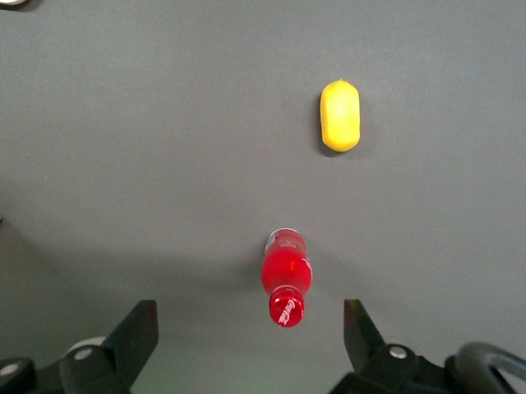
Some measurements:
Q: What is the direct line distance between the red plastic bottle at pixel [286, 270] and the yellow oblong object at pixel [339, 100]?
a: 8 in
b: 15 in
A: a
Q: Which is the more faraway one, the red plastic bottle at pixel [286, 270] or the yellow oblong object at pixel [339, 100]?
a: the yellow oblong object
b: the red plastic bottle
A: a
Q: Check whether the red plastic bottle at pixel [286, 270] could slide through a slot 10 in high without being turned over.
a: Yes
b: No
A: a
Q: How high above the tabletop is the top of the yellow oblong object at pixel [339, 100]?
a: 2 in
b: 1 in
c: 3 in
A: a
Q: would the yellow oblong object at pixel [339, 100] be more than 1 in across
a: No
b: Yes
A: b
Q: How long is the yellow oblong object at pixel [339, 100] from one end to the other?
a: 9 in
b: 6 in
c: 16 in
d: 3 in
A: d
